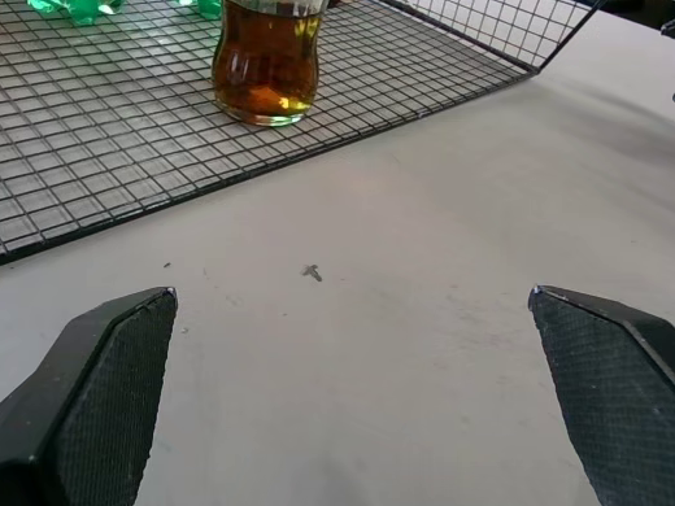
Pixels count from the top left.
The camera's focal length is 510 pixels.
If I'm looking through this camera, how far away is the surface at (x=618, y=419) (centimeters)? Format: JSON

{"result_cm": 7.6}

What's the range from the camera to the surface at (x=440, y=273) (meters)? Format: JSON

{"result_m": 0.201}

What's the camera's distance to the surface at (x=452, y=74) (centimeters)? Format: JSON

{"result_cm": 35.5}

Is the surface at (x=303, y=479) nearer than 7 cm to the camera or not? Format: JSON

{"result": false}

